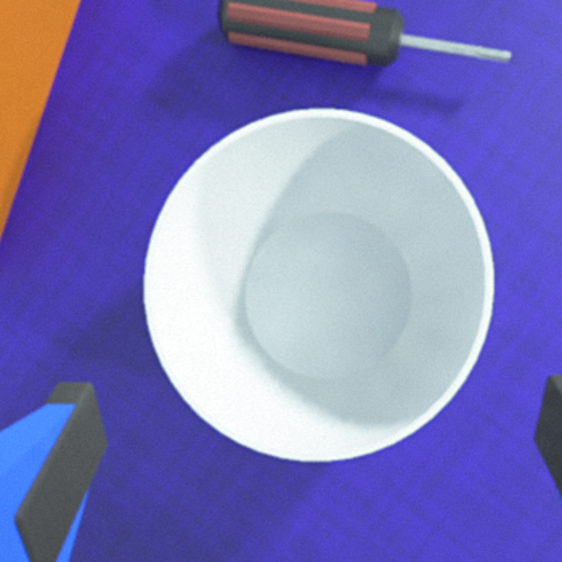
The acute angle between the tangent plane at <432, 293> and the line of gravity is 38°.
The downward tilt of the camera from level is 78°.
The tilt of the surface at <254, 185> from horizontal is 63°.
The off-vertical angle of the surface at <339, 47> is 39°.
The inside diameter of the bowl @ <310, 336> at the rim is 94 millimeters.
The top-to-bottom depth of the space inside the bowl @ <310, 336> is 42 millimeters.
